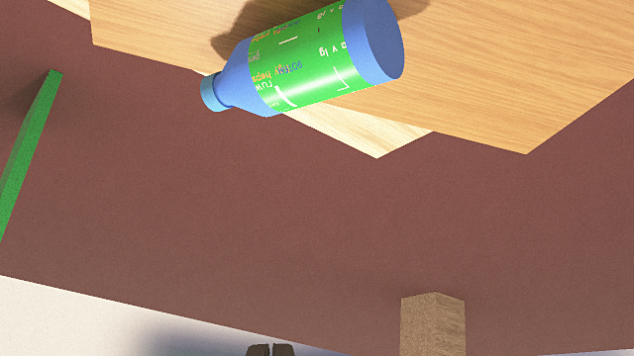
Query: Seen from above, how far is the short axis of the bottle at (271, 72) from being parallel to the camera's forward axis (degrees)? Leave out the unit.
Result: 33
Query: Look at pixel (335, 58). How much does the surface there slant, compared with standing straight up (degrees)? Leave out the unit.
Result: 54
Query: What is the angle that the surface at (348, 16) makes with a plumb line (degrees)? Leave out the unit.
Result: 9
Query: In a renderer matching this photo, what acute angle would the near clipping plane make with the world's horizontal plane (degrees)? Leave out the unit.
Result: 64
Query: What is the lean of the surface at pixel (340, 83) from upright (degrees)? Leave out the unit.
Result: 90
